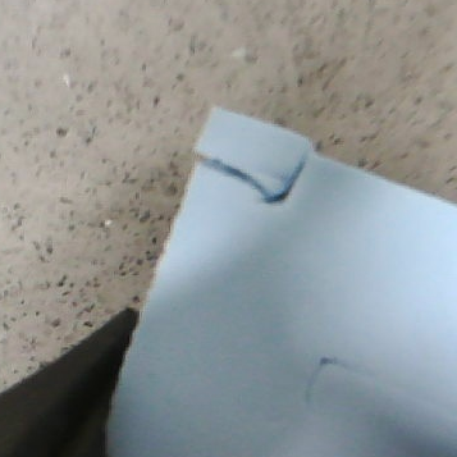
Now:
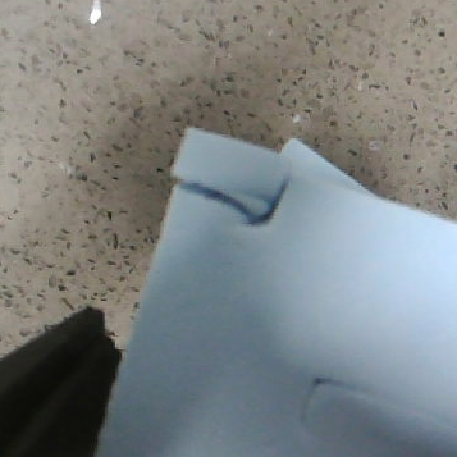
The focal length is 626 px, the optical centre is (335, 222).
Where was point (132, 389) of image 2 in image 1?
moved
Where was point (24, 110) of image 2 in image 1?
out of view
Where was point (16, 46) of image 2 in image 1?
out of view
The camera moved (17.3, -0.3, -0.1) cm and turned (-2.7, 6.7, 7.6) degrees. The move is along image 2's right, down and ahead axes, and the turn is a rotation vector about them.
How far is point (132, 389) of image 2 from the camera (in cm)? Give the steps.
In image 1: it moved, so can't triangulate
Estimated depth ≈ 8.8 cm
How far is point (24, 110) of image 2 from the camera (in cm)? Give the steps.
In image 1: out of view, so can't triangulate
Estimated depth ≈ 20.3 cm
